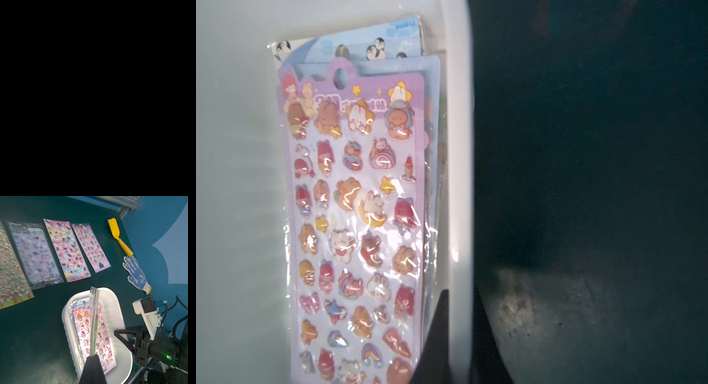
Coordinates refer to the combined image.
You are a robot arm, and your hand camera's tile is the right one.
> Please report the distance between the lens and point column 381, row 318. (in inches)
5.0 in
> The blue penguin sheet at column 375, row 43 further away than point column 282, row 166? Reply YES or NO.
NO
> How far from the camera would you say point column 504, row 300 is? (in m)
0.151 m
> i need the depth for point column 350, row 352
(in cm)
13.4 cm
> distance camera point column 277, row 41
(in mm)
115 mm
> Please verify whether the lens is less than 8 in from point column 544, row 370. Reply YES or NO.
YES
